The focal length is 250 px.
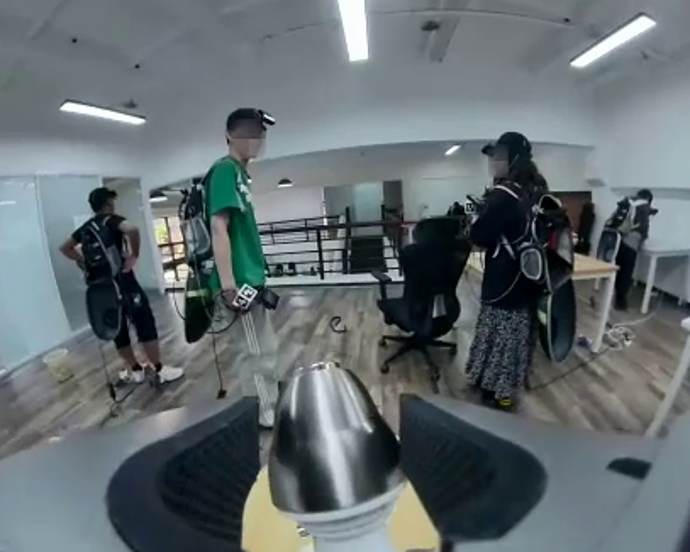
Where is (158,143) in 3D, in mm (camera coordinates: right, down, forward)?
(-3309, -2381, 3587)

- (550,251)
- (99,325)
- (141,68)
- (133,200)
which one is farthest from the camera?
(133,200)

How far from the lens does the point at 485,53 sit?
275.6 centimetres

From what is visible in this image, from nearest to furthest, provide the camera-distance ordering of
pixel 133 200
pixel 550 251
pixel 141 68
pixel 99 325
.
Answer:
1. pixel 550 251
2. pixel 99 325
3. pixel 141 68
4. pixel 133 200

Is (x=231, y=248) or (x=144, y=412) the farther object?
(x=144, y=412)

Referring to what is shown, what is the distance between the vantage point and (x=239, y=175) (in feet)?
3.584

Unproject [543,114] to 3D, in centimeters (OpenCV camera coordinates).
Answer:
(302.1, -239.1, 293.5)

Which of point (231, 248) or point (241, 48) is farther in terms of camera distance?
point (241, 48)

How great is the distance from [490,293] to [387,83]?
3.379 m

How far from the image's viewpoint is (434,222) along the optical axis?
4.622 feet

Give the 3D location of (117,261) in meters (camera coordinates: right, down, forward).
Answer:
(-1.613, -0.092, 1.441)

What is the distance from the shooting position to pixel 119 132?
314.8 cm

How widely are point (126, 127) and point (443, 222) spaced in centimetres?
558.4

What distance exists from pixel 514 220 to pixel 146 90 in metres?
5.062

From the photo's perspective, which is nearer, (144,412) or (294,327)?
(144,412)

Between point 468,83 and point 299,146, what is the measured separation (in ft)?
8.716

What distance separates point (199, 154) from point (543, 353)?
519.1cm

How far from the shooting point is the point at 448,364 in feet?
6.213

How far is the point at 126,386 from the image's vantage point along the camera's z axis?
1.700 meters

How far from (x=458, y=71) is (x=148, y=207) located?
227.82 inches

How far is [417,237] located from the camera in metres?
1.480

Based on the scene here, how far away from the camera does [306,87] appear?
3166 millimetres

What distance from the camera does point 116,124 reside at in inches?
118.61
